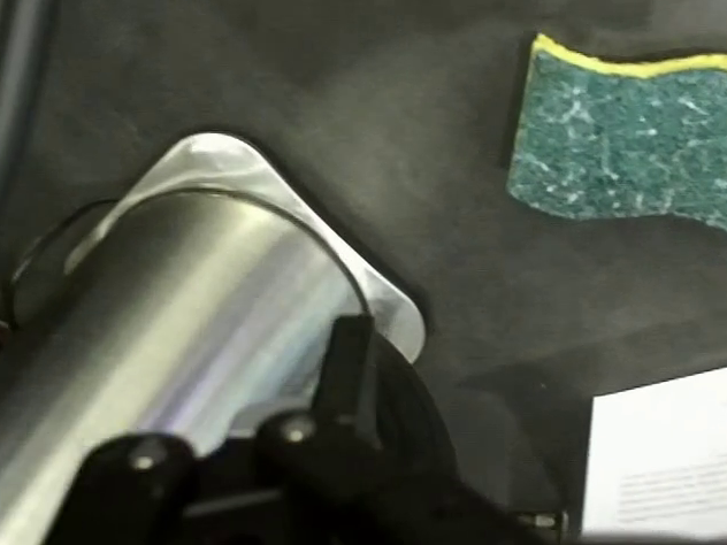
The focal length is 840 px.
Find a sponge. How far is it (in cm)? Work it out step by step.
Location: (657, 143)
Opposite edges: (652, 215), (675, 59)
Span in pixels = sqrt((675 - 652)**2 + (215 - 59)**2) = 158 px
Physical span ~ 6.5 cm
Distance = focal length * physical span / span in pixels = 840 * 6.5 / 158 = 34.6 cm
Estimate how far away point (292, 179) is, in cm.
41.8
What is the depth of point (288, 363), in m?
0.36
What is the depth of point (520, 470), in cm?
49.3
